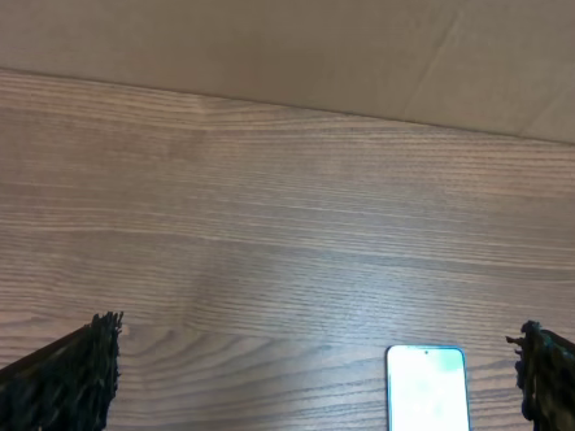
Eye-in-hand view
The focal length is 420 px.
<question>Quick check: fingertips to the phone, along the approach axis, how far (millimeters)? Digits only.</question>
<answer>215</answer>
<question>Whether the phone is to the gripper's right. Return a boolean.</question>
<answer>True</answer>
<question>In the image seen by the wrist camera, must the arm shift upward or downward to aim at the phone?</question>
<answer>down</answer>
